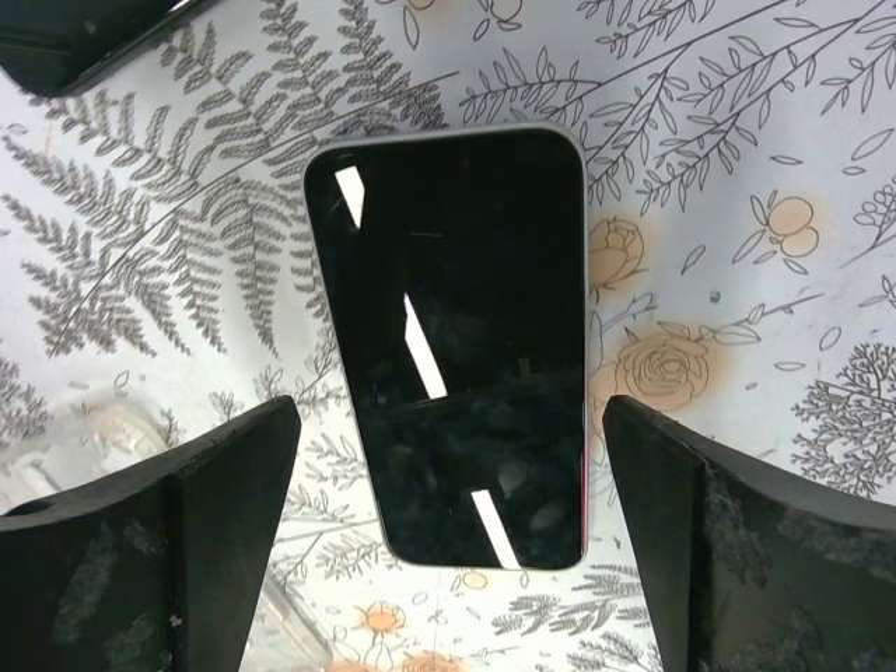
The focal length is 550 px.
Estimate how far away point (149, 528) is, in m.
0.079
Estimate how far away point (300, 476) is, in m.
0.196
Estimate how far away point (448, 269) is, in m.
0.147
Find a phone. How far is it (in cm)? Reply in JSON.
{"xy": [450, 234], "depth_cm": 14.1}
